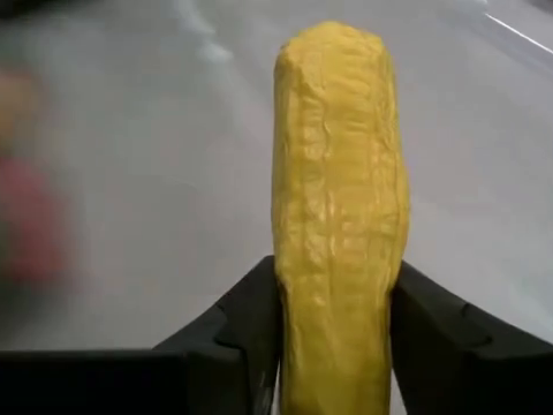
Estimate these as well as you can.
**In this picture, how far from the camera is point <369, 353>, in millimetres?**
76

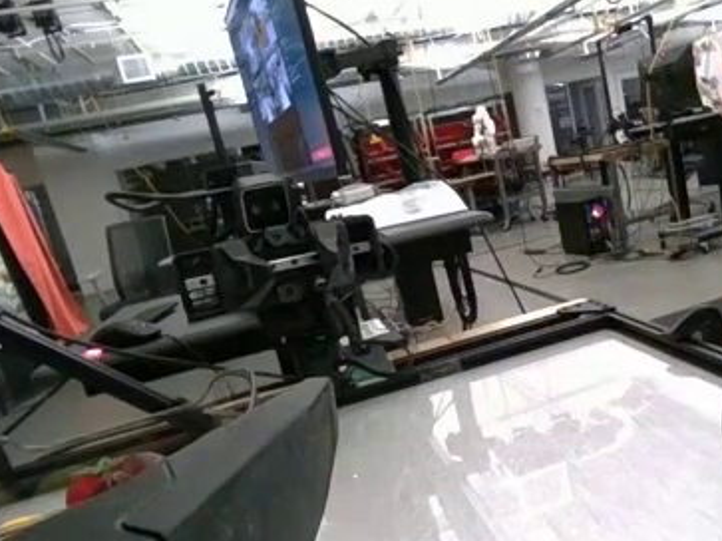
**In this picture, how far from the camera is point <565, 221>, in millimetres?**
5132

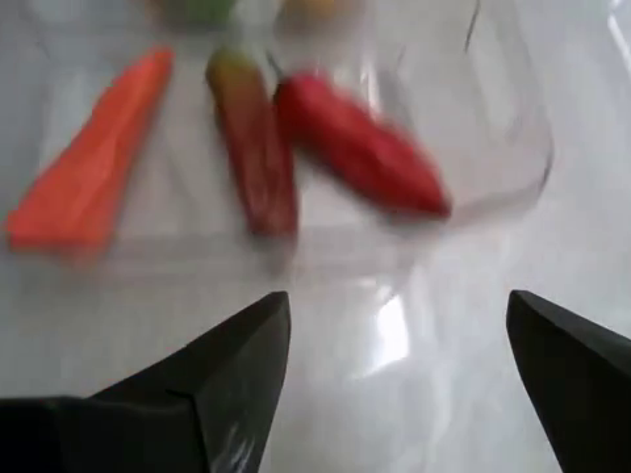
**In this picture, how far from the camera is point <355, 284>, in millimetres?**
254

